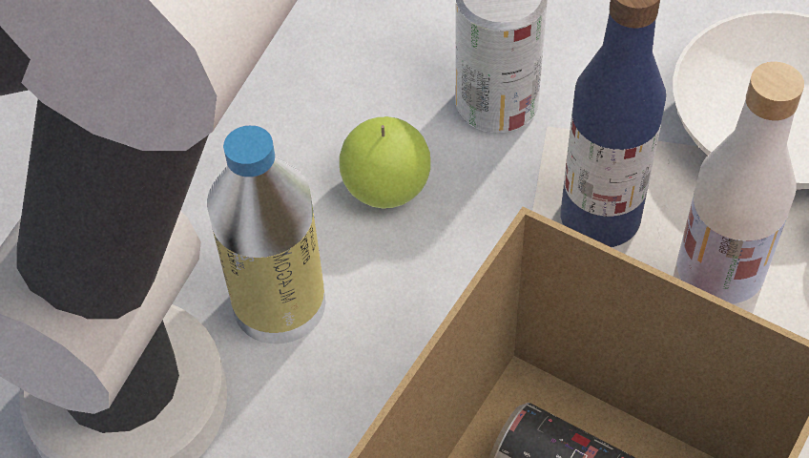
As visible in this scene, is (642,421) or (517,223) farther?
(642,421)

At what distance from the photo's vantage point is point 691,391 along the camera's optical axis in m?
0.823

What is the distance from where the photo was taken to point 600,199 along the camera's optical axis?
3.024 ft

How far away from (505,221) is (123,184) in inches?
17.45

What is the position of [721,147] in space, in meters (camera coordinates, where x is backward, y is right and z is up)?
(-0.811, 0.194, 0.050)

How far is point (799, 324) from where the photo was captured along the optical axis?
36.48 inches

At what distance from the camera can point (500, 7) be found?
944 millimetres

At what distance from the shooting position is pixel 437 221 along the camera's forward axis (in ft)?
3.237

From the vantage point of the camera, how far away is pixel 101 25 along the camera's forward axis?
462 mm

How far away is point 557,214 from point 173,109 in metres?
0.541

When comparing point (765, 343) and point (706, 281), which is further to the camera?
point (706, 281)

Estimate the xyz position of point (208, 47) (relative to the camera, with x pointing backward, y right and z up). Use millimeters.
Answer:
(-457, -68, 63)

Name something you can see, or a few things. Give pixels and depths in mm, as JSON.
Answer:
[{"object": "can", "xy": [499, 62], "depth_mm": 963}]

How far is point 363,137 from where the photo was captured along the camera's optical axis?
95.7cm

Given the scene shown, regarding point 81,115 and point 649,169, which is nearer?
point 81,115

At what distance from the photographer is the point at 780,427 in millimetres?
797

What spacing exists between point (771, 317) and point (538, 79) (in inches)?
9.72

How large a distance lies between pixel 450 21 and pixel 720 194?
365 millimetres
